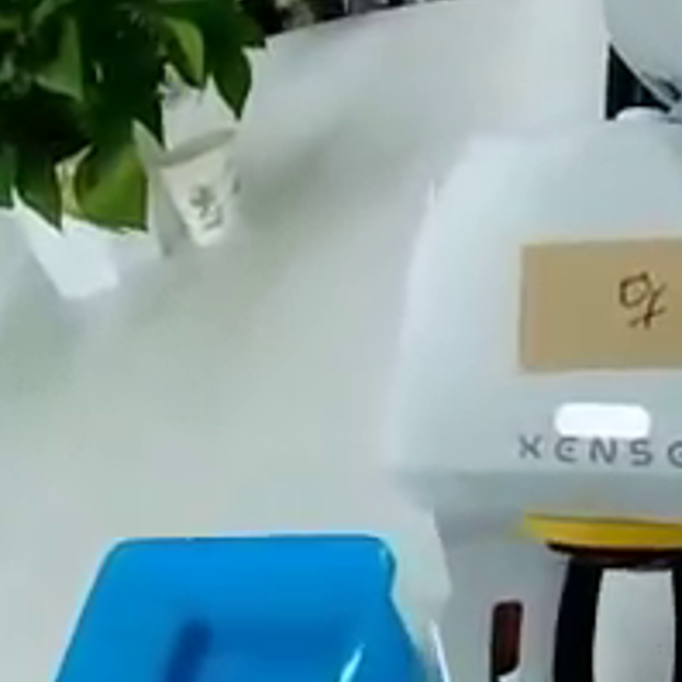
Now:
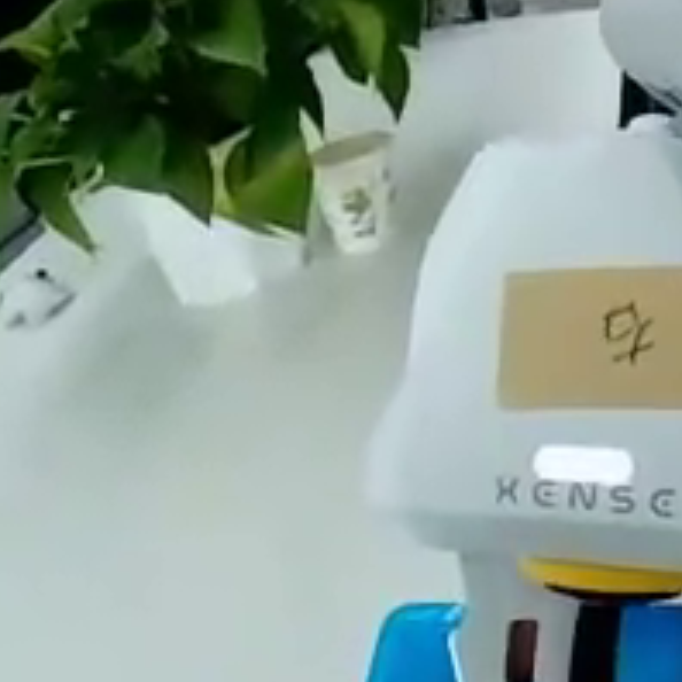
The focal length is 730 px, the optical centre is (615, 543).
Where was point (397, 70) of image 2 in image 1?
[239, 73]
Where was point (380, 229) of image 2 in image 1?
[227, 220]
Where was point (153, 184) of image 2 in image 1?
[11, 199]
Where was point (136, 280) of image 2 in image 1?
[24, 278]
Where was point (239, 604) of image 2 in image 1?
[57, 557]
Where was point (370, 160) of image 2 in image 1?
[212, 157]
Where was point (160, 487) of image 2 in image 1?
[18, 462]
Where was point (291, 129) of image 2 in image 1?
[126, 139]
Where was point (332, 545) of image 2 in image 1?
[129, 504]
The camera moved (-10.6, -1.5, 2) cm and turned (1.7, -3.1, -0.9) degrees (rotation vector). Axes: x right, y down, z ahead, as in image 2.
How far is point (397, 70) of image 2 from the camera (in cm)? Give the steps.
In image 1: (239, 73)
Lens distortion: too large to triangulate
Estimated depth ≈ 43.2 cm
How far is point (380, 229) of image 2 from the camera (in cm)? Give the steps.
In image 1: (227, 220)
Lens distortion: too large to triangulate
Estimated depth ≈ 49.3 cm
